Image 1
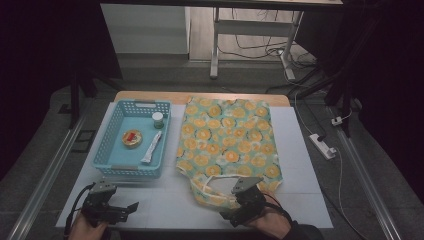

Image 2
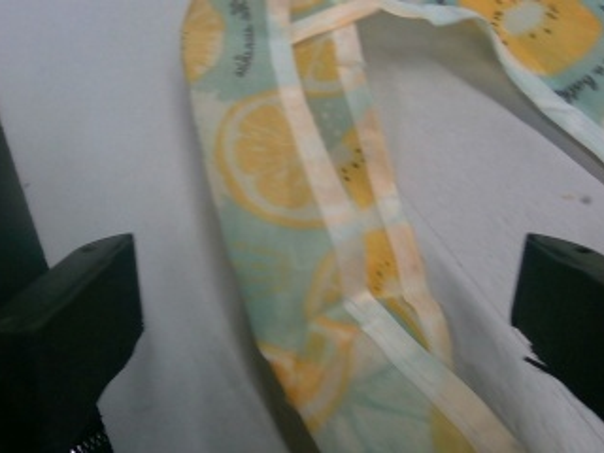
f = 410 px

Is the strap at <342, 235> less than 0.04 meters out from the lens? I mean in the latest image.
Nope
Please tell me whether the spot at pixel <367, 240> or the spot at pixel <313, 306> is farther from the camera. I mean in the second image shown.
The spot at pixel <367, 240>
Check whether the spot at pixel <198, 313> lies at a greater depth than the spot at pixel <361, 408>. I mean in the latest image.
Yep
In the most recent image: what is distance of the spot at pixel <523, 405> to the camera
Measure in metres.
0.106 meters
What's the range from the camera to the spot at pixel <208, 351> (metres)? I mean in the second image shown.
0.116 meters
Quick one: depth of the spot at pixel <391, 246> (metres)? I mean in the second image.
0.122 meters
